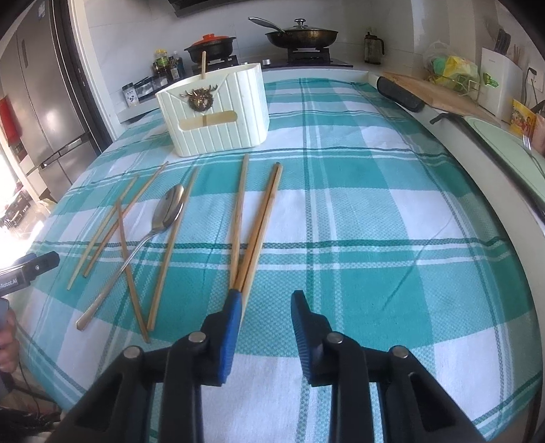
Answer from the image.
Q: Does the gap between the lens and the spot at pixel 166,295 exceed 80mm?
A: Yes
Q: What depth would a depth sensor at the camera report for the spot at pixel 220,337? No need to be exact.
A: 74mm
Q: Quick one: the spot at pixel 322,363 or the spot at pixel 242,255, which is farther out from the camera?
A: The spot at pixel 242,255
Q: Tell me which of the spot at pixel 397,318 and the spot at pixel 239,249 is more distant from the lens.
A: The spot at pixel 239,249
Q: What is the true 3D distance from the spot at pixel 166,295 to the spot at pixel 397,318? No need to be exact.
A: 189mm
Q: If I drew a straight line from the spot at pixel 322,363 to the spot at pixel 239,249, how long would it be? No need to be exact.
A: 141mm
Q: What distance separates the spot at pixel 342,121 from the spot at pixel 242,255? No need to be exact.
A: 324mm
